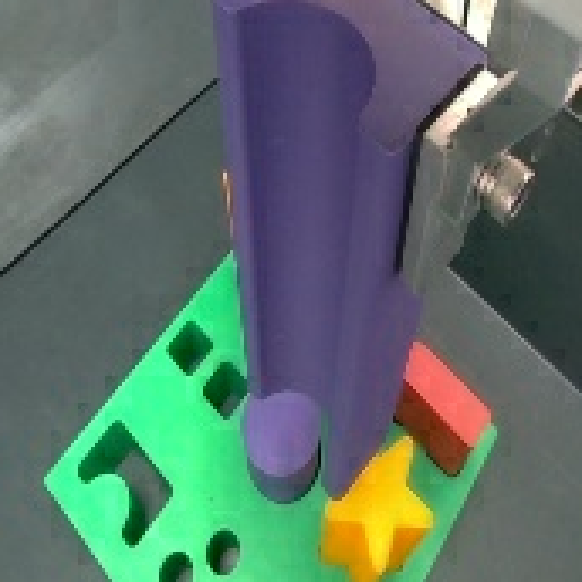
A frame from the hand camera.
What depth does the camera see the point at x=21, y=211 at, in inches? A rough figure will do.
~19 inches
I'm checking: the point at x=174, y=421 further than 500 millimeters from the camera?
no
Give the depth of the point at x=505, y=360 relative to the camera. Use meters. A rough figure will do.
~0.45 meters
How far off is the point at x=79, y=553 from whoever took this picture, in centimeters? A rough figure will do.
~40 centimeters
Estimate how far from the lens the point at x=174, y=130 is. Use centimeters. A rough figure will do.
~56 centimeters
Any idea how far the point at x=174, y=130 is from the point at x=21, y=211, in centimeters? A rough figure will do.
~16 centimeters
